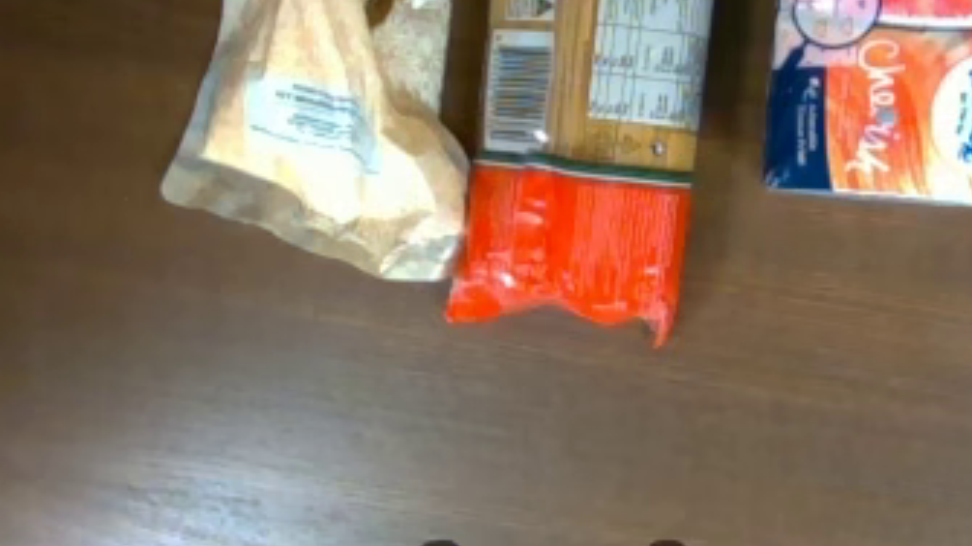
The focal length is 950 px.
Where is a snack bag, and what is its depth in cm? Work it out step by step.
Location: (602, 7)
Opposite edges: (493, 17), (706, 41)
Size in the image = √((706 − 493)² + (41 − 17)²) = 214 px
Actual size ≈ 7.9 cm
Distance from the camera = focal length × actual size ÷ size in the image = 950 × 7.9 ÷ 214 = 35.1 cm
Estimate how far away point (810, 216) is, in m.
0.355
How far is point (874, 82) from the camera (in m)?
0.292
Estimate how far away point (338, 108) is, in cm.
35.4
